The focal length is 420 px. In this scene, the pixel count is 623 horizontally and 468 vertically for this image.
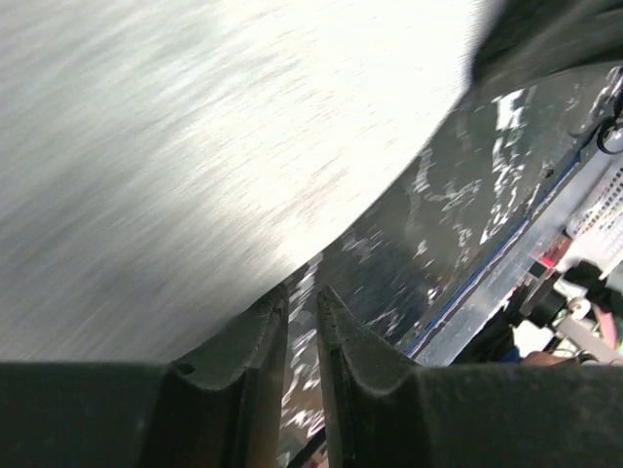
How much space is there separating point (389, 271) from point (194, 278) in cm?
14.1

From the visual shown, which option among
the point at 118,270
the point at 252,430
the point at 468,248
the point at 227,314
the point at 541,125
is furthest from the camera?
the point at 468,248

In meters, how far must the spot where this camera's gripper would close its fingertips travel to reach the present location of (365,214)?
0.041

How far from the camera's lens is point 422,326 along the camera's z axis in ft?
1.290

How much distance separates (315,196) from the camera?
4.76 inches

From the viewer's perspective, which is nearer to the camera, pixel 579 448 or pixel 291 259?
pixel 579 448

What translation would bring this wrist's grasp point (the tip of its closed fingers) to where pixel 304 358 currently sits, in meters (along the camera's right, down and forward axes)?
(0.001, 0.044, 0.066)

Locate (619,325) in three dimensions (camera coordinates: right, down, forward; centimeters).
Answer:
(155.0, 45.8, 211.0)

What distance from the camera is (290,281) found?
156mm

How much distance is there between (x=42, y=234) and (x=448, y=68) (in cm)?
12.4

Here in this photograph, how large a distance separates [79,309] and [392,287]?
19.1 centimetres

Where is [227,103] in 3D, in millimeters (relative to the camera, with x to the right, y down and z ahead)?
(-17, -26, 84)

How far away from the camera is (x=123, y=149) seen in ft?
0.247

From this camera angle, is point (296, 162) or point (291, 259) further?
point (291, 259)

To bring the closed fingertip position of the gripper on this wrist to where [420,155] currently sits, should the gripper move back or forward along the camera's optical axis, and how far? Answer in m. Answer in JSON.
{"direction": "forward", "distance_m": 0.020}

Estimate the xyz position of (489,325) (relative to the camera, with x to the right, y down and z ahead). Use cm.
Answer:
(46.5, 23.9, 110.2)

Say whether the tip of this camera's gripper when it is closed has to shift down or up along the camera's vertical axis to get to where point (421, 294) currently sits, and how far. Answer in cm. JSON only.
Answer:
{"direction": "down", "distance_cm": 2.6}

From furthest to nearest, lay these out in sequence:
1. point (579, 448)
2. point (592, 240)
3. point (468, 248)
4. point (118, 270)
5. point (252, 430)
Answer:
point (592, 240) → point (468, 248) → point (118, 270) → point (252, 430) → point (579, 448)

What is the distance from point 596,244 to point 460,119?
762 millimetres

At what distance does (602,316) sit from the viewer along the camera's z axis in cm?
213.3

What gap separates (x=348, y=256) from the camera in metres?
0.179

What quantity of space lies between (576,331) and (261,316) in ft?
3.816

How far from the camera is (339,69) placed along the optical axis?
10.1cm

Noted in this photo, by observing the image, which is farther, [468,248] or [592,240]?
[592,240]

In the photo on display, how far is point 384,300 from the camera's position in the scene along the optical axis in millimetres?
257

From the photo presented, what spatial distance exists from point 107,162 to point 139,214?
0.014m

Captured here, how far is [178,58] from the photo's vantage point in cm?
7.2
